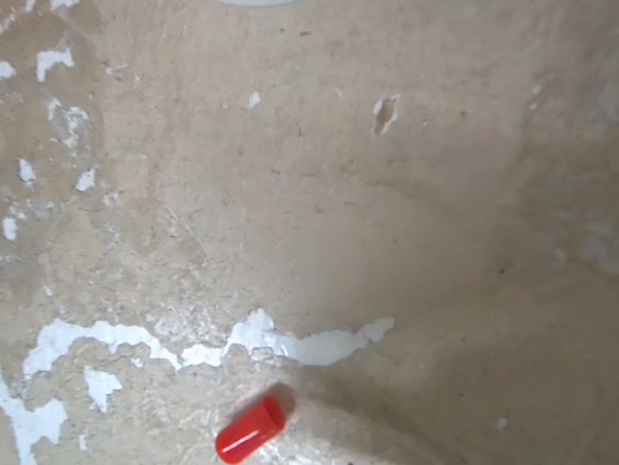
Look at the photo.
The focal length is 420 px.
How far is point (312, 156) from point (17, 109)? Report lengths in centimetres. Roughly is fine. roughly 11 centimetres
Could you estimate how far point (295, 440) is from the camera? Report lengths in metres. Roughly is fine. roughly 0.13 metres
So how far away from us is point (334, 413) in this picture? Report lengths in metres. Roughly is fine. roughly 0.13 metres
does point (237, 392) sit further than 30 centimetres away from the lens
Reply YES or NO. NO
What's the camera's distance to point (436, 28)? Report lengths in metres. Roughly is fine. roughly 0.11 metres
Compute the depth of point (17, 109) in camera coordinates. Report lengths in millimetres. roughly 143 millimetres
